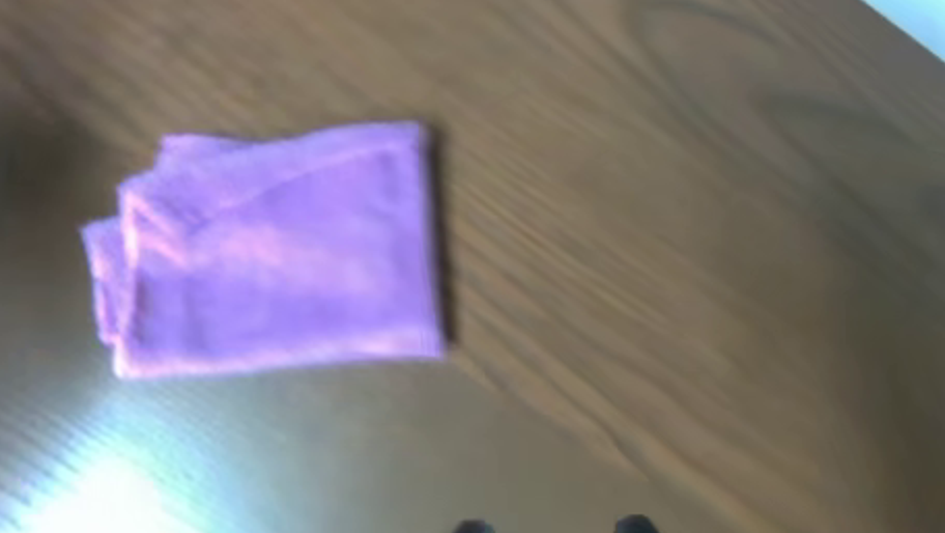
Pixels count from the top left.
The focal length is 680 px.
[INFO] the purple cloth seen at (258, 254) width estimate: 0.12 m
